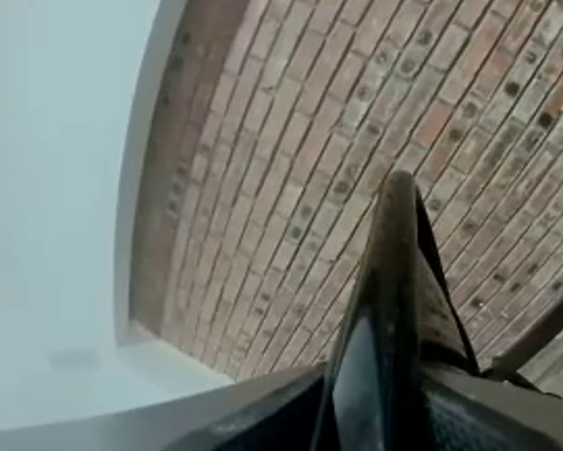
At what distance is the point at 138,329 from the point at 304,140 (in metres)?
1.183

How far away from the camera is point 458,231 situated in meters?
0.718

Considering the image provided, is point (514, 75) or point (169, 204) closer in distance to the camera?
point (514, 75)

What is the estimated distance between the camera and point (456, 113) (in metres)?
0.606

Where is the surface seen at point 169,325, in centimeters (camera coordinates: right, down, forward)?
(-49.2, 42.3, 134.7)

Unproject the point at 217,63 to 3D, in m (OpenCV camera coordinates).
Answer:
(-0.184, -0.420, 0.785)

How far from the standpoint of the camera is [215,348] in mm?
1298

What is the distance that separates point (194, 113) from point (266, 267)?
504 millimetres

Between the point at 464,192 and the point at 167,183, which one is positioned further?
the point at 167,183

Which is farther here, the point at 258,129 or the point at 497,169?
the point at 258,129

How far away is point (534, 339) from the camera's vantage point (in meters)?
0.741

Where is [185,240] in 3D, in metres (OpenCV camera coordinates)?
(-0.325, 0.049, 1.085)

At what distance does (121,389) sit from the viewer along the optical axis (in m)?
1.233

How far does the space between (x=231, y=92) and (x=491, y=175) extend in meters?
0.697

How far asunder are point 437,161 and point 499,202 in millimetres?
196

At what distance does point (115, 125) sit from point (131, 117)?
62mm

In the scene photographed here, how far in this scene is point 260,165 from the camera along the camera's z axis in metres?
0.858

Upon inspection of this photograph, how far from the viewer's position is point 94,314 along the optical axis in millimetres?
1264

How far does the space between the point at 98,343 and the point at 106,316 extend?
225mm

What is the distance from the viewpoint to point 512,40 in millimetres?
489

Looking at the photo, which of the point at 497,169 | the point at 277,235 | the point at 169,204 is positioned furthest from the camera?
the point at 169,204

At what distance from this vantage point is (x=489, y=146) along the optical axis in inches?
23.75

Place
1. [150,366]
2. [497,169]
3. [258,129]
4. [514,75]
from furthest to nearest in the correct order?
[150,366] → [258,129] → [497,169] → [514,75]
